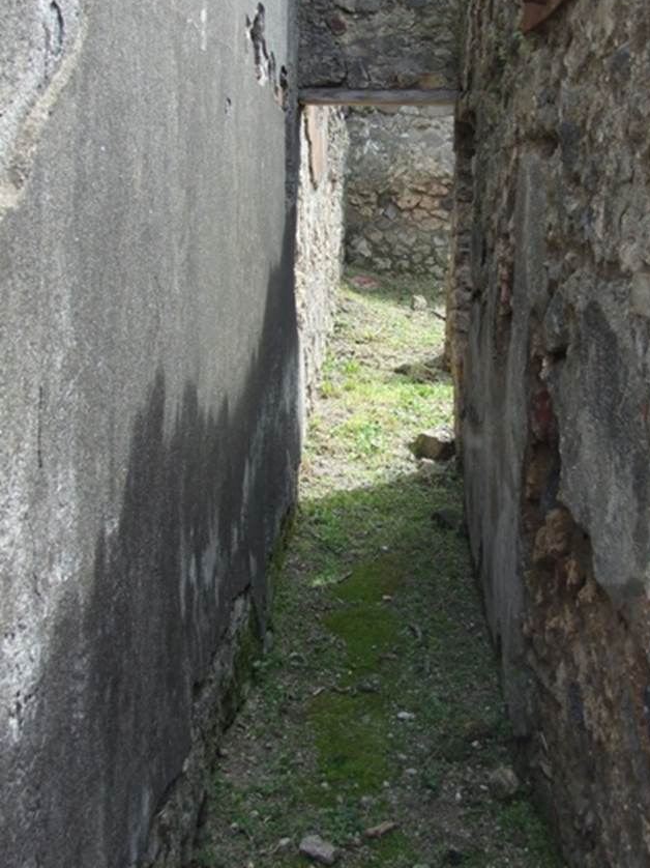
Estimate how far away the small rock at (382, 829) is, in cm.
272.7
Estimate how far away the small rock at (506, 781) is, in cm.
284.6
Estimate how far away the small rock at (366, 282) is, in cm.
1040.6
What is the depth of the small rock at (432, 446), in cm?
610.2
